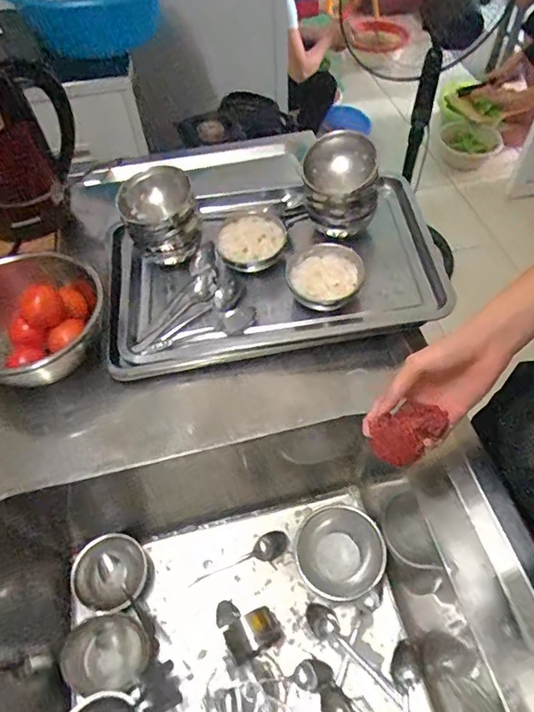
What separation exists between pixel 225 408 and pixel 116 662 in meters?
0.42

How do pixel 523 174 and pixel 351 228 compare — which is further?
pixel 523 174

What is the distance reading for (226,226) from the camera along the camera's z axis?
792mm

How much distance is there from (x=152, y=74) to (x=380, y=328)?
2.881ft

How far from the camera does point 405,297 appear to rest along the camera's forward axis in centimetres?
71.6

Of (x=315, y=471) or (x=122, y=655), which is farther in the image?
(x=315, y=471)

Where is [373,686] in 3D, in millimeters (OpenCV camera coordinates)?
(154, 476, 719)

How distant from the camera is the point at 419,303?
2.316 ft

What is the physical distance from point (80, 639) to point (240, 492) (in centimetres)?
31.4

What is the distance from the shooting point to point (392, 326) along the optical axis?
699 millimetres

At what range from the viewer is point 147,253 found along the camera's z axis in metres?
0.75

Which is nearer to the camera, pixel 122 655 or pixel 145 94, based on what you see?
pixel 122 655

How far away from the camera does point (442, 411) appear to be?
51.4 cm

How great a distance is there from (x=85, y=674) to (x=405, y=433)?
56.7 centimetres

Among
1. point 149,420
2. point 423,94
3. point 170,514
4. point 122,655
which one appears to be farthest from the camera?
point 423,94

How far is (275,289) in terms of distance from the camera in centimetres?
74.9

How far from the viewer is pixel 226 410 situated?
69.1 centimetres

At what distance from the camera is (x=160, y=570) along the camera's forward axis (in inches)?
32.14

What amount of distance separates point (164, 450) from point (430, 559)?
44.7 cm

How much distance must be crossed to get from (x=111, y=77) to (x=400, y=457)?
98.7 cm

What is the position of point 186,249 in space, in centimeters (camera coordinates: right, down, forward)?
(-12.2, -16.3, 75.0)

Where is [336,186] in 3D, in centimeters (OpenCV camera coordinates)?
(10.5, -25.7, 74.0)

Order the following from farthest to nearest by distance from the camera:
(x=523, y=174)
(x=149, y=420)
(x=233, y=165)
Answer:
(x=523, y=174) → (x=233, y=165) → (x=149, y=420)
